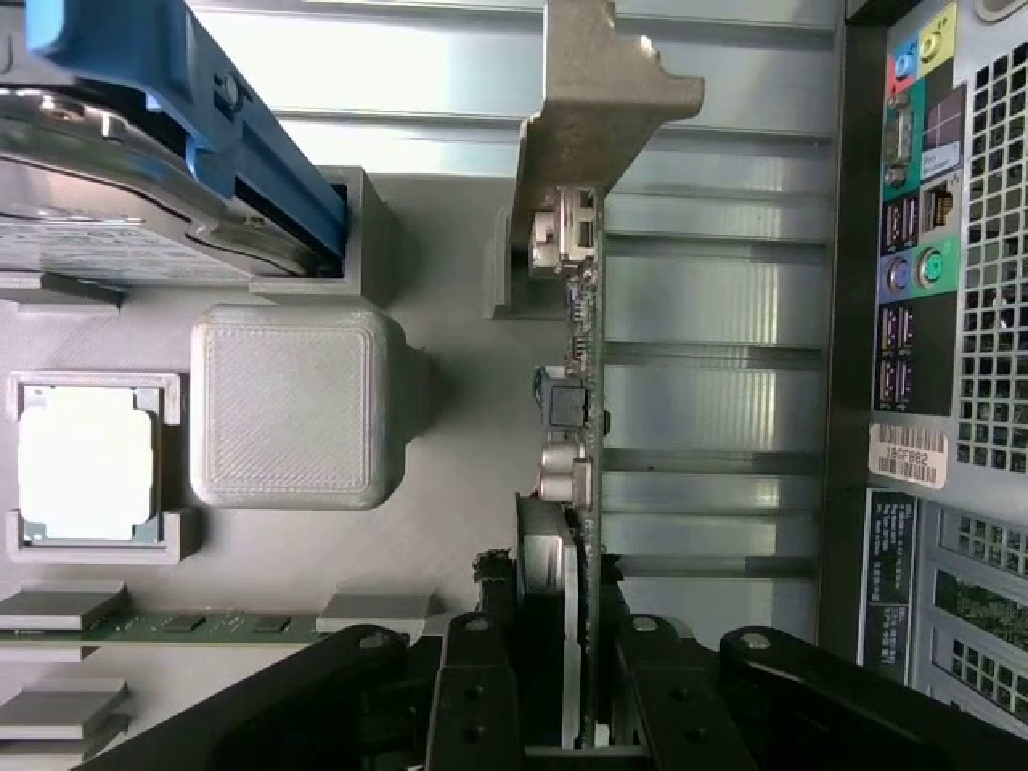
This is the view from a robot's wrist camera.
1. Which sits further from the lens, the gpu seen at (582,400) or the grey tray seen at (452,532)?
the grey tray
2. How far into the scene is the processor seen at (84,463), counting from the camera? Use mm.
approx. 207mm
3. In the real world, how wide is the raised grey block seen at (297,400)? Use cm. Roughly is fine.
approx. 3cm
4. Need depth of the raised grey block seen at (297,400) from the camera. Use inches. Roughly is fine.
approx. 3in
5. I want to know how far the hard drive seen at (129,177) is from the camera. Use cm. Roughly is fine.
approx. 10cm
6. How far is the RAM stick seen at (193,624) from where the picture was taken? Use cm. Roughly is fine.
approx. 21cm
